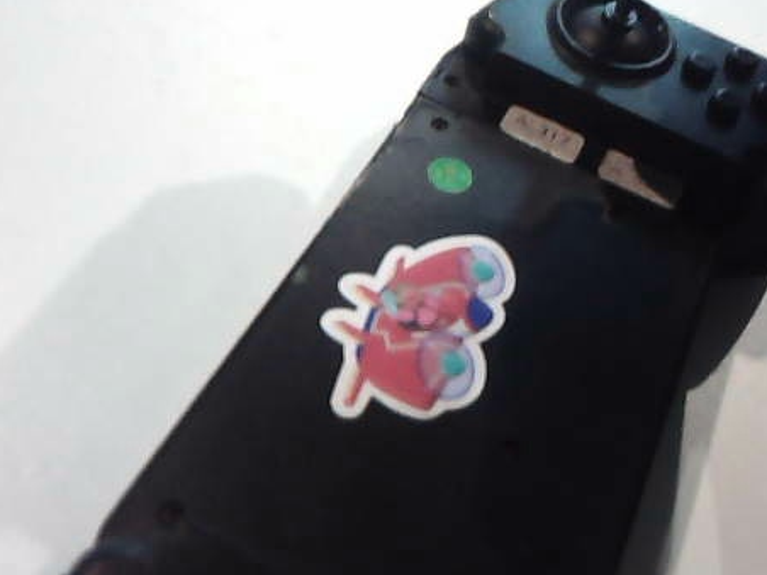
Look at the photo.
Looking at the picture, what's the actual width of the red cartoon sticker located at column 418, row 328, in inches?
1.4
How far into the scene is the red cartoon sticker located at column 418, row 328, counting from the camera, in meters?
0.150
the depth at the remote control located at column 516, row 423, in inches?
5.6
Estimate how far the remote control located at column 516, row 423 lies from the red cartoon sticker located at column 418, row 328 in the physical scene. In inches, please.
1.0
